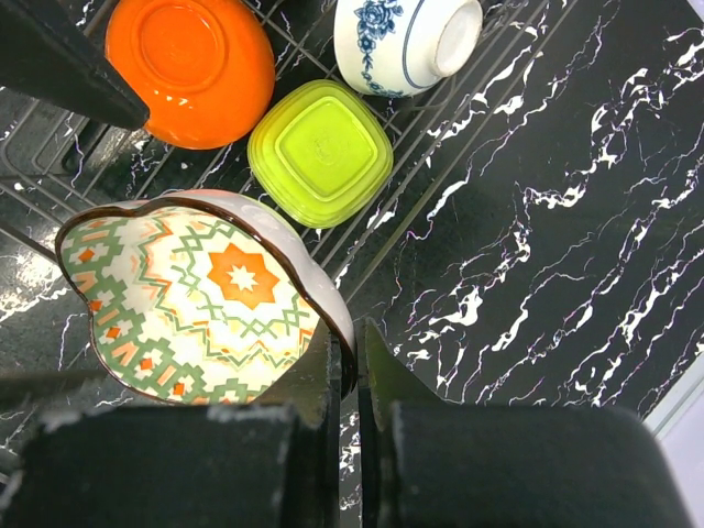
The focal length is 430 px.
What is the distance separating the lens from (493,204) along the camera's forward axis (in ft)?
1.323

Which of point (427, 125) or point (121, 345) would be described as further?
point (427, 125)

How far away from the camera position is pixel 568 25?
0.385 m

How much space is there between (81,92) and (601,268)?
45.6cm

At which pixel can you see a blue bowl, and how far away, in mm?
(402, 44), 268 mm

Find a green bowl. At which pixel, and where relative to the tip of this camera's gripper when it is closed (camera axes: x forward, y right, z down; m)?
[319, 152], offset (0.152, -0.024, -0.101)

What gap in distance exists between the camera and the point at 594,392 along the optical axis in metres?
0.462

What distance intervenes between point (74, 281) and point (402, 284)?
0.296m

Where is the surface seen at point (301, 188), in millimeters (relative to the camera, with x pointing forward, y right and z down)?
(304, -38, -56)

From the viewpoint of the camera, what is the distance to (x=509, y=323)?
42.9cm

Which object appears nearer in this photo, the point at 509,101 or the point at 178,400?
the point at 178,400

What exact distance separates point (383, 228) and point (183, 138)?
17.9cm

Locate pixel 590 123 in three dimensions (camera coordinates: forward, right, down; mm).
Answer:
(405, 222, -138)

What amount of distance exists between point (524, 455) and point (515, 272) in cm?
41.4

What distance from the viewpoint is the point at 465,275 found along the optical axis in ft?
1.350

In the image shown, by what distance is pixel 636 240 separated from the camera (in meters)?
0.437

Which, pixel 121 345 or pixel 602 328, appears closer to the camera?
pixel 121 345

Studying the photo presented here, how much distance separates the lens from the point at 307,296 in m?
0.116

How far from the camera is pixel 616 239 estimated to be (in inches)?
17.02
